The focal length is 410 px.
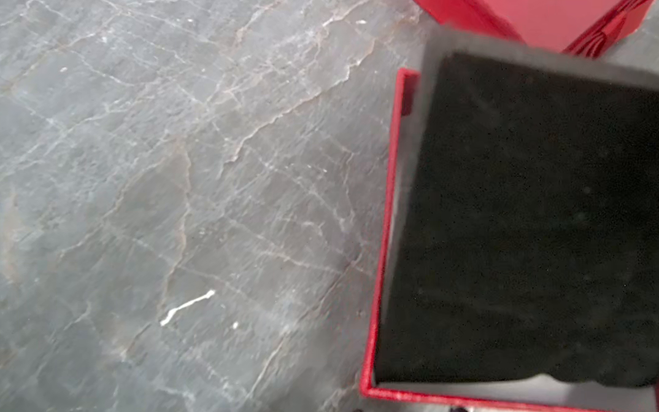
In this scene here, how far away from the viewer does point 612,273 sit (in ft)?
0.232

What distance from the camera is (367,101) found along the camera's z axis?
15.2 cm

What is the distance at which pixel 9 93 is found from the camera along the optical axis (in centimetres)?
15.9

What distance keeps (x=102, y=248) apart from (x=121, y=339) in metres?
0.026

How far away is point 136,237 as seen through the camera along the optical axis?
0.138 m

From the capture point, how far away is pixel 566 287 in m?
0.074

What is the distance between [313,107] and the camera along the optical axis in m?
0.152

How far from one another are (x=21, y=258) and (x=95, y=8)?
0.089 meters

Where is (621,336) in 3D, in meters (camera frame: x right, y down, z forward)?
(0.064, 0.027, 0.081)

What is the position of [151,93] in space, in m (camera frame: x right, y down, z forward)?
(-0.060, -0.037, 0.156)

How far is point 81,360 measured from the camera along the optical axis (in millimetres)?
127

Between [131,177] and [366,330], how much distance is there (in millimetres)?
87

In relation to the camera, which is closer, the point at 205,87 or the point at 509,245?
the point at 509,245

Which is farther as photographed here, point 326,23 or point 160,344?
point 326,23

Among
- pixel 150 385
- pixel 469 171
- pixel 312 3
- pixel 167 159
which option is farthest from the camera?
pixel 312 3

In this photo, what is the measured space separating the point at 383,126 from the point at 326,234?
4.3 centimetres

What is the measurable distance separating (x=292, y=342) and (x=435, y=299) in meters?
0.057

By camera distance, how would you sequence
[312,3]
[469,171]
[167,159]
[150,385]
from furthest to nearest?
[312,3], [167,159], [150,385], [469,171]

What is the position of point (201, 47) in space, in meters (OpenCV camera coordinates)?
(-0.046, -0.055, 0.163)

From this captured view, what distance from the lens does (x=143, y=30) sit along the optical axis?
0.167 meters

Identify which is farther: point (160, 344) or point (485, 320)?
point (160, 344)

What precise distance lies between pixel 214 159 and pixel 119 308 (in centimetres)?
4.9

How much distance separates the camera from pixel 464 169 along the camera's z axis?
62 millimetres
